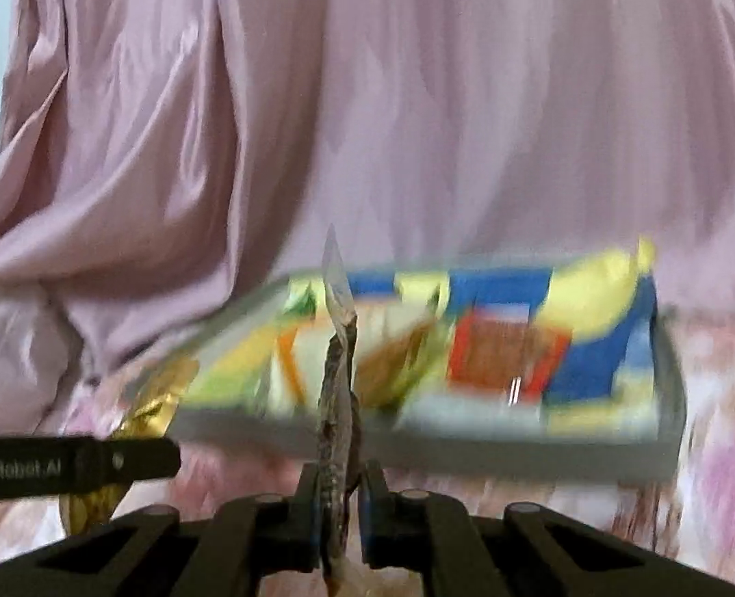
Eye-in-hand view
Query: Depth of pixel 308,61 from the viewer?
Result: 532 millimeters
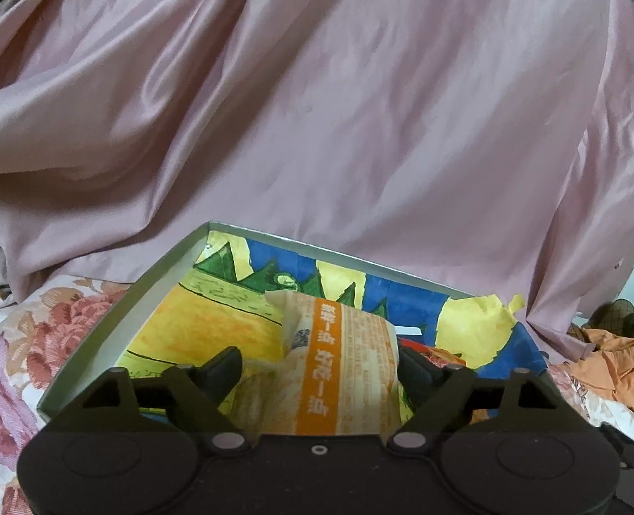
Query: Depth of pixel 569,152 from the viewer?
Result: 351 millimeters
